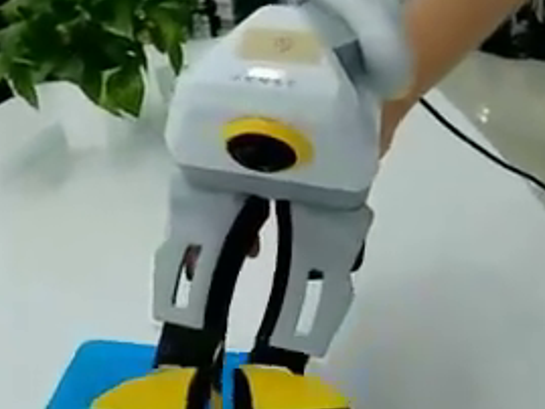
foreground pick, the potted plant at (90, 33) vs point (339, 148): Point (339, 148).
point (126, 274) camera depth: 369 millimeters.
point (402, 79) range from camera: 134 millimeters.
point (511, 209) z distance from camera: 416 millimeters.
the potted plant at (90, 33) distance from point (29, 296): 367 millimeters.
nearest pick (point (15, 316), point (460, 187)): Point (15, 316).
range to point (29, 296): 339 millimeters.
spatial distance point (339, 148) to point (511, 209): 372 millimeters.
